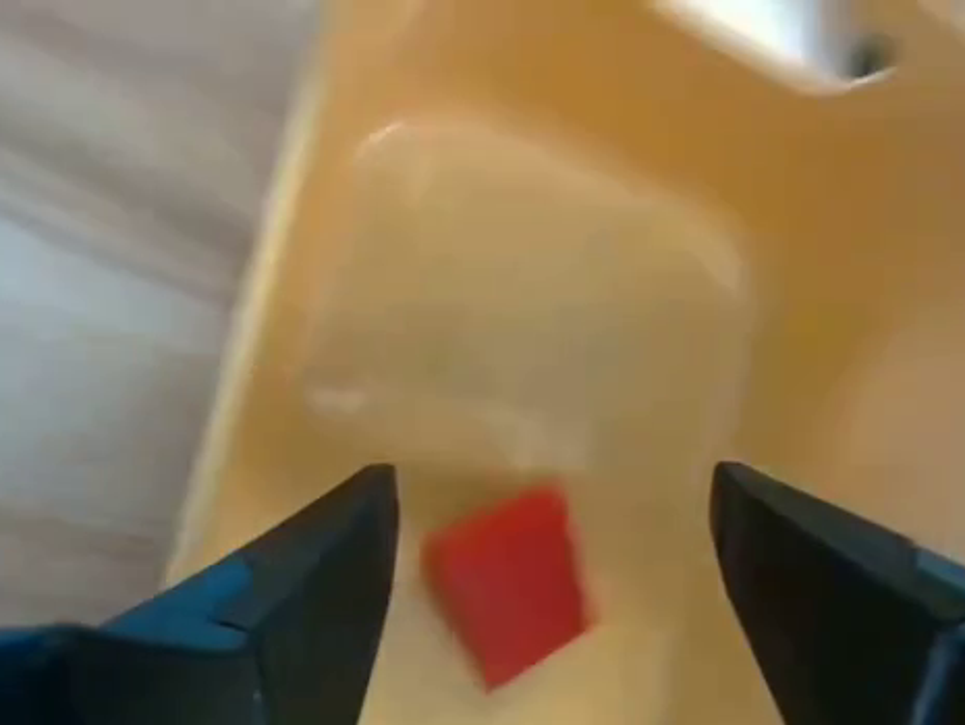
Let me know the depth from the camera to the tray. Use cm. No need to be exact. 18 cm
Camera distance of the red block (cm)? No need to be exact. 16 cm
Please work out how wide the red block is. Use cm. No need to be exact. 3 cm
